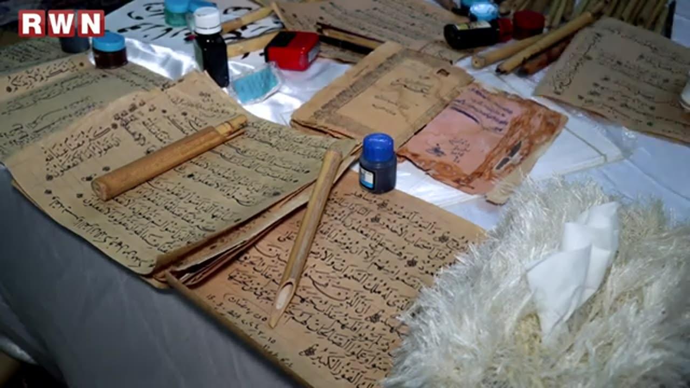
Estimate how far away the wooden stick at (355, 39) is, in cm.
85.4
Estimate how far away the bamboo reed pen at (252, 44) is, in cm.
84.6
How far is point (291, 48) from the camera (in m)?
0.814
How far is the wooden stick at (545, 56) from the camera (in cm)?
81.9
